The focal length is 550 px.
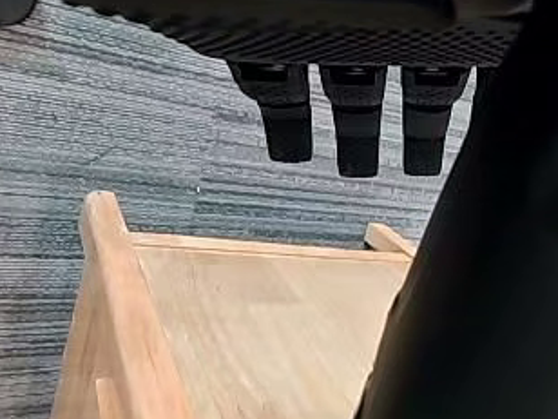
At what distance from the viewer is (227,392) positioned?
36.0cm

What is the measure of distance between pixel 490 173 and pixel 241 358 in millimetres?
354

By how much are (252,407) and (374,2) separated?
0.323m

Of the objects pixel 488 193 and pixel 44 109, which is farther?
pixel 44 109

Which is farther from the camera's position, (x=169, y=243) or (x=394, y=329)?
(x=169, y=243)

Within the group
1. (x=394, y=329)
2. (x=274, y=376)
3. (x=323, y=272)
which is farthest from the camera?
(x=323, y=272)

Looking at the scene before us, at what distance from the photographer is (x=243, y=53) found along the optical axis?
0.099 metres

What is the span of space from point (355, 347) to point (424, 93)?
0.319m

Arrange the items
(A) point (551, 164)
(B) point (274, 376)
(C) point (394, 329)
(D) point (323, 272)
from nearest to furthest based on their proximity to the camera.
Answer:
(A) point (551, 164), (C) point (394, 329), (B) point (274, 376), (D) point (323, 272)

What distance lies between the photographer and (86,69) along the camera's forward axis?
1.909 ft

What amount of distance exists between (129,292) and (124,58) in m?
0.253

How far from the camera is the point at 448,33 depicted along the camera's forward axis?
0.077 metres

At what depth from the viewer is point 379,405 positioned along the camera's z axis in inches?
2.94

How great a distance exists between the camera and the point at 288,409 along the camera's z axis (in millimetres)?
355

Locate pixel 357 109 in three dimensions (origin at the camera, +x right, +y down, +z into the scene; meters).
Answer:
(0.026, -0.033, 0.180)

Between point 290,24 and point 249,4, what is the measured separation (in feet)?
0.046

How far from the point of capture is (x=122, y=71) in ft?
1.936

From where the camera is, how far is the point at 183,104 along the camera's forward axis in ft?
2.028

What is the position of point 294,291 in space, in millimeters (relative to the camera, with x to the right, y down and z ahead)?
(15, 72, 499)

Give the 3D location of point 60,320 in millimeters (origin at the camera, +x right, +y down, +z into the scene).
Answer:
(-228, 117, 671)

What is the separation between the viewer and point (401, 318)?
0.242ft

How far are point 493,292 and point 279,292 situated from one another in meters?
0.436

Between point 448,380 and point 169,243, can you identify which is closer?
point 448,380
